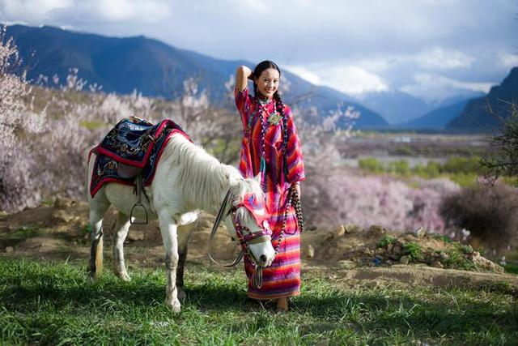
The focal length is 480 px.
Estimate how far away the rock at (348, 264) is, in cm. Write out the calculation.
Opposite edges: (338, 263), (356, 265)
Physical size ≈ 24.3 cm
Size in pixels = √((356 − 338)² + (265 − 263)²) = 18 px
Distance = focal length × physical size ÷ size in pixels = 480 × 24.3 ÷ 18 = 648.0 cm
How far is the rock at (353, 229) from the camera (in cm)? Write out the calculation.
Opposite edges: (344, 229), (361, 228)
Physical size ≈ 26.9 cm
Size in pixels = √((361 − 344)² + (229 − 228)²) = 17 px
Distance = focal length × physical size ÷ size in pixels = 480 × 26.9 ÷ 17 = 759.5 cm
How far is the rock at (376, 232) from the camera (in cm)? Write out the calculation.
Opposite edges: (366, 230), (386, 232)
Physical size ≈ 28.7 cm
Size in pixels = √((386 − 366)² + (232 − 230)²) = 20 px
Distance = focal length × physical size ÷ size in pixels = 480 × 28.7 ÷ 20 = 688.8 cm
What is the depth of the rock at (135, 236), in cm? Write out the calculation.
Opposite edges: (127, 235), (144, 235)
Physical size ≈ 27.2 cm
Size in pixels = 144 − 127 = 17 px
Distance = focal length × physical size ÷ size in pixels = 480 × 27.2 ÷ 17 = 768.0 cm
